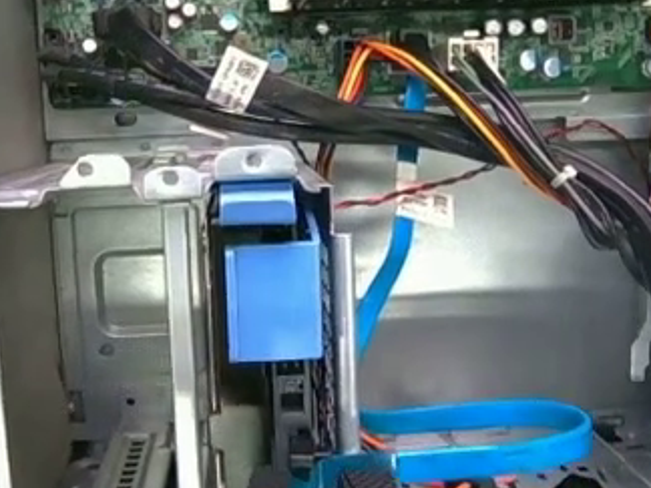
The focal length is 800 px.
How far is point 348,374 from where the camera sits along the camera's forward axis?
19.5cm

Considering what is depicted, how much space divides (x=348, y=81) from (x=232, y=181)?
0.12 meters

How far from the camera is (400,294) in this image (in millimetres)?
347

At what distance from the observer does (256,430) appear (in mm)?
188

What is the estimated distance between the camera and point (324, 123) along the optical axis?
0.25m

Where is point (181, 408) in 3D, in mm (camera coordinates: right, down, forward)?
(-33, 38, 184)

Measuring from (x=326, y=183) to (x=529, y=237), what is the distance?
0.604 feet

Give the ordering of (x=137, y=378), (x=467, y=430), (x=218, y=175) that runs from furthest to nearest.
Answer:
(x=137, y=378), (x=467, y=430), (x=218, y=175)

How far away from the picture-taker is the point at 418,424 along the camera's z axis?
0.702 feet

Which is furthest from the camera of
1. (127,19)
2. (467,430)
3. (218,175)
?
(127,19)

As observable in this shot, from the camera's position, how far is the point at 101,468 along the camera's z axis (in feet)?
1.00

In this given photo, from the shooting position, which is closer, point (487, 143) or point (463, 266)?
point (487, 143)

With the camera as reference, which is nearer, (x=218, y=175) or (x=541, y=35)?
(x=218, y=175)

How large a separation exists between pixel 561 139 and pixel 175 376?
8.38 inches

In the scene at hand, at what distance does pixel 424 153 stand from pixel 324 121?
0.160ft

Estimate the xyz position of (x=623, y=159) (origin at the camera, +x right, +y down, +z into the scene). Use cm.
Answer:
(12.3, -3.5, 33.7)

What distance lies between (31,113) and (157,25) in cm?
5.7

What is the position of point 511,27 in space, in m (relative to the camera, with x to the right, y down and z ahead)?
(0.071, -0.083, 0.305)

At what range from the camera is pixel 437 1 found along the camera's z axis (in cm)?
29.9

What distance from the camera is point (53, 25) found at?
0.954 ft

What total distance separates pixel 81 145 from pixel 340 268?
0.17 metres

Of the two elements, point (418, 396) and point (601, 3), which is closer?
point (601, 3)

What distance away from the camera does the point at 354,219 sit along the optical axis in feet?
1.11
